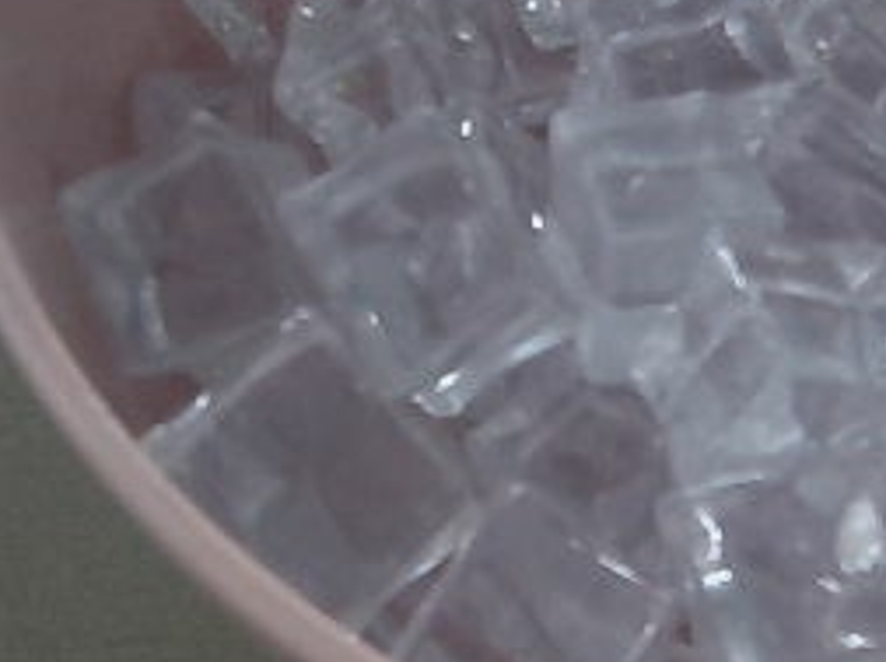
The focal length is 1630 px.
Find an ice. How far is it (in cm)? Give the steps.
Location: (341, 488)
Opposite edges: (229, 380), (422, 573)
Span in pixels = sqrt((422 - 229)**2 + (573 - 380)**2) = 273 px
Actual span ~ 2.5 cm
Distance = focal length * actual span / span in pixels = 1630 * 2.5 / 273 = 14.9 cm
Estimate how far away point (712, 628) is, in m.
0.153
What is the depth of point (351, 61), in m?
0.184
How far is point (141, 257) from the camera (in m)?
0.161
